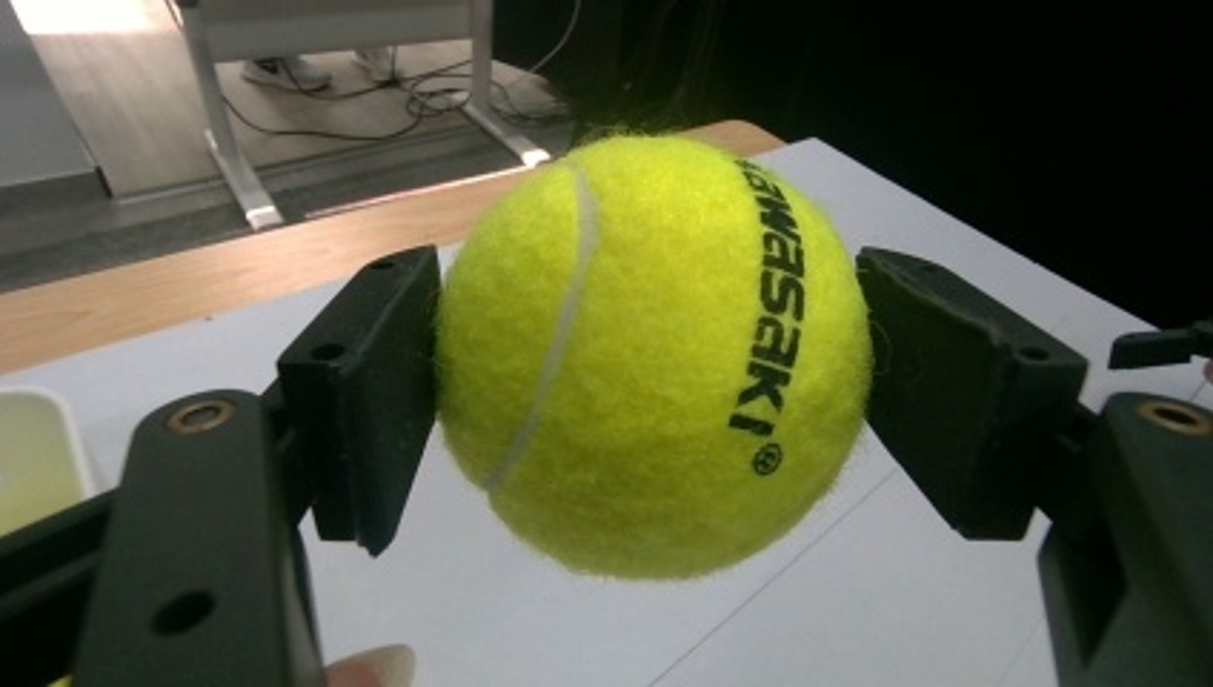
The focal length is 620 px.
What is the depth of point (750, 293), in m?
0.066
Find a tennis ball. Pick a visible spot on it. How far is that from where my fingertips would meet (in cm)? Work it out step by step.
Where the fingertips would meet: at (633, 316), depth: about 10.8 cm
Tennis ball: at (653, 347), depth: about 6.5 cm
Forward = object depth - fingertip depth = 6.5 - 10.8 = -4.3 cm
Right of the fingertips: about 0.0 cm
Down from the fingertips: about 0.5 cm
Distance = sqrt(forward^2 + right^2 + down^2) = sqrt((-4.3)^2 + 0.0^2 + 0.5^2) = 4.3 cm
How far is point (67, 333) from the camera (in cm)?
36.2
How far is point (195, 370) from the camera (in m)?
0.329
